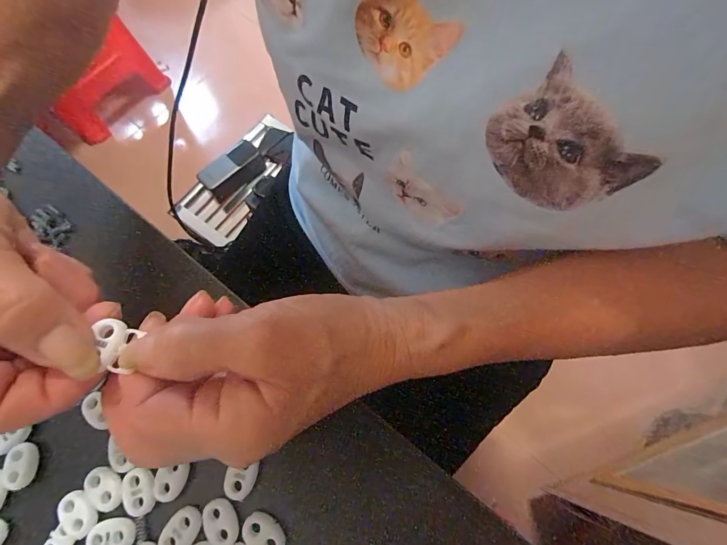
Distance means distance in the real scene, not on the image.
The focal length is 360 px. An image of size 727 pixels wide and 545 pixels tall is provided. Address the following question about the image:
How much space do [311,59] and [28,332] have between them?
17.4 cm

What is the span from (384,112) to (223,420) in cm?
15.9

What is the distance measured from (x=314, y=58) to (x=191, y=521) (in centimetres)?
24.2

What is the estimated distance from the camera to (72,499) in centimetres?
18.0

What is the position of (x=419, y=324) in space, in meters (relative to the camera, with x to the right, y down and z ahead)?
(0.025, 0.023, 0.159)

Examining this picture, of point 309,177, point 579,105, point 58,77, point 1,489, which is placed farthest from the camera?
point 309,177

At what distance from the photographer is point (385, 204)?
0.806ft

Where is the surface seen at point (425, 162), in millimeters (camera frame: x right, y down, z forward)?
(32, -56, 189)

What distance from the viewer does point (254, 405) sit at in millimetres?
132

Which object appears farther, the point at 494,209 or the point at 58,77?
the point at 58,77

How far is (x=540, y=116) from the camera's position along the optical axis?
0.141 meters

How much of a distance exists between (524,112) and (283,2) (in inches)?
5.11

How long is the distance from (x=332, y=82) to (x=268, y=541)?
0.765ft

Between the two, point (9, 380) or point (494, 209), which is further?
point (494, 209)

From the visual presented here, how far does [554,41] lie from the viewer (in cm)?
13.0

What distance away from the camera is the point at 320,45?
185 mm

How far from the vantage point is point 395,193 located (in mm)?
231

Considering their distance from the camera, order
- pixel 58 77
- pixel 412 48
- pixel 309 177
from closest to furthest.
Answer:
pixel 412 48, pixel 58 77, pixel 309 177

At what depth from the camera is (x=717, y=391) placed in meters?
0.885

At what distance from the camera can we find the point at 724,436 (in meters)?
0.658

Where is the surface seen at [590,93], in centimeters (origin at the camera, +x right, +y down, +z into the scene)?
(7.9, -6.2, 12.9)

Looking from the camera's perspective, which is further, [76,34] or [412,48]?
[76,34]

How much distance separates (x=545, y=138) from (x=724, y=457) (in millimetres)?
836
